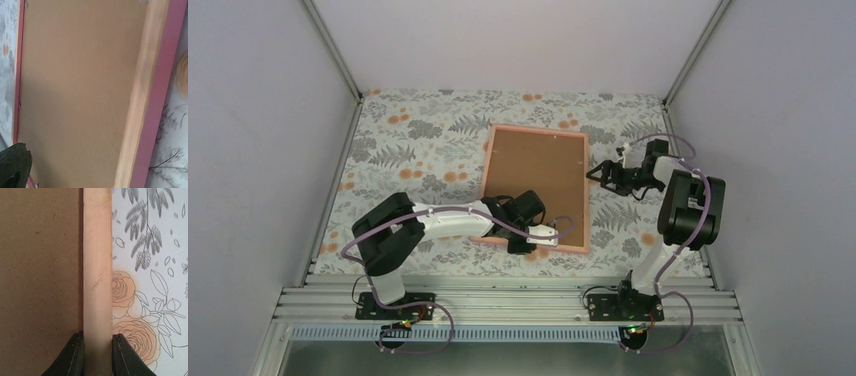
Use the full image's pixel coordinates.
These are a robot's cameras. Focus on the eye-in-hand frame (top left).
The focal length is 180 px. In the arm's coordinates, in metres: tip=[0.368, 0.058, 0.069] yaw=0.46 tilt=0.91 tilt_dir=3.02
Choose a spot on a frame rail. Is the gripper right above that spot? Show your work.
Frame rail: pixel (147, 90)
Spot straight below the gripper: (175, 133)
Offset right in the picture ≈ -0.005 m
Offset up in the picture ≈ 0.032 m
Picture right, in the arm's axes = (cos(yaw), sin(yaw)) = (cos(0.46), sin(0.46)) = (0.896, 0.444)
Picture up, in the arm's axes = (-sin(yaw), cos(yaw)) = (-0.444, 0.896)
Move = offset right × picture right + offset up × picture up = -0.005 × (0.896, 0.444) + 0.032 × (-0.444, 0.896) = (-0.019, 0.026) m
Target = tip + move = (0.368, 0.058) + (-0.019, 0.026) = (0.349, 0.084) m
Length of the move = √((-0.019)² + 0.026²) = 0.032 m
Lined up (within 0.02 m)? 0.032 ≥ 0.02, so no
